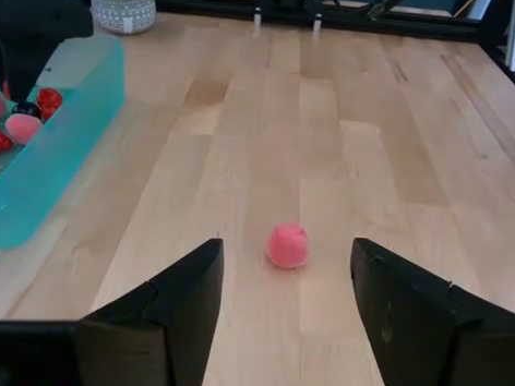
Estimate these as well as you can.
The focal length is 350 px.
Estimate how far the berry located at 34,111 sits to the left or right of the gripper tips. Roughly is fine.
24 centimeters to the left

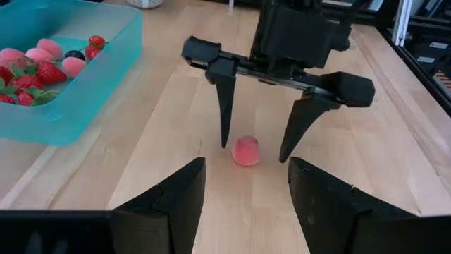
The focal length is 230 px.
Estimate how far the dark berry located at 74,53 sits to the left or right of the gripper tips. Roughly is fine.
25 centimeters to the left

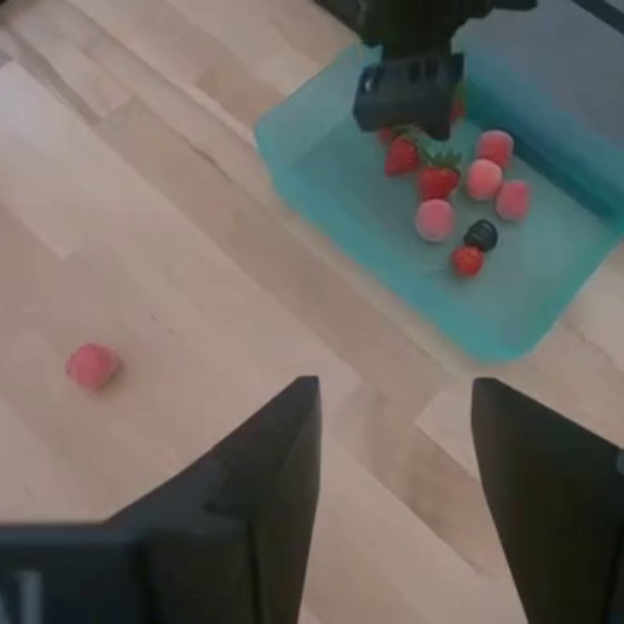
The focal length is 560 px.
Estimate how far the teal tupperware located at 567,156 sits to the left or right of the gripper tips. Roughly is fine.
16 centimeters to the right

